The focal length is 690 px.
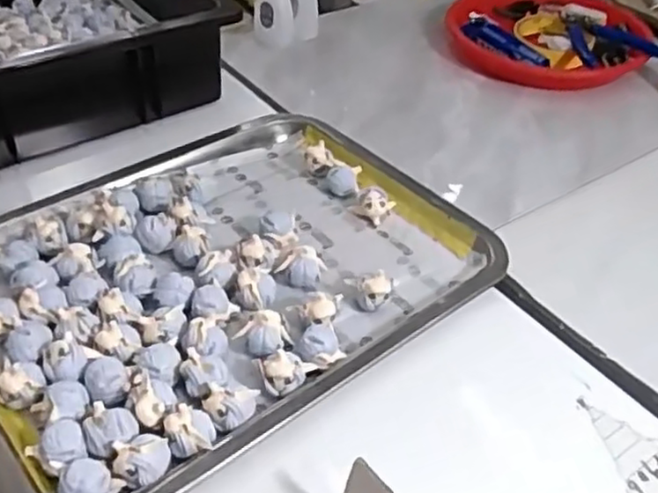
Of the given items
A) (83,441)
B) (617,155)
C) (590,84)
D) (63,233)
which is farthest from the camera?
(590,84)

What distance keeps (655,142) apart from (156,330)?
46.7cm

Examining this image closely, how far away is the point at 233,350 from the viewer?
0.404 m

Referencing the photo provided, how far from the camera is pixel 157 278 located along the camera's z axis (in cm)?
43.0

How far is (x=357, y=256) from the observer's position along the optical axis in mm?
476

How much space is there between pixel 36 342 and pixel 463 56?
0.513 m

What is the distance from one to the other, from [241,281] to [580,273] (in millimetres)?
249

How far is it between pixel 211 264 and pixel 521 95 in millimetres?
382

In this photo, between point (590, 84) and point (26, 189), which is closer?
point (26, 189)

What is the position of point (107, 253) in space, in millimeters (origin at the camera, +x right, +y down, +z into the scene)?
(-142, 5, 443)

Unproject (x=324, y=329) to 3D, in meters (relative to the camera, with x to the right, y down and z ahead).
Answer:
(-0.003, 0.048, 0.397)

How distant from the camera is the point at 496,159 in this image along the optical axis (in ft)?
1.945

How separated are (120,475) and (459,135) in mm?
408

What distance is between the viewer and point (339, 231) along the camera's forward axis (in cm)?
49.5

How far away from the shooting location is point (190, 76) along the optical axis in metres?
0.607

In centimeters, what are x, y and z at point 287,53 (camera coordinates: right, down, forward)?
(-4.3, -20.0, 72.6)

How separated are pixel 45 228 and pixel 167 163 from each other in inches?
4.31

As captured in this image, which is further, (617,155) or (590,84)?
(590,84)

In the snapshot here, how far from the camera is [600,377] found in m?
0.411

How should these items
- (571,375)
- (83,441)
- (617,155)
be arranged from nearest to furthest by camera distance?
1. (83,441)
2. (571,375)
3. (617,155)

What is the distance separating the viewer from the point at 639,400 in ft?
1.316

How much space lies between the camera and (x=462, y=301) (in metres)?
0.430
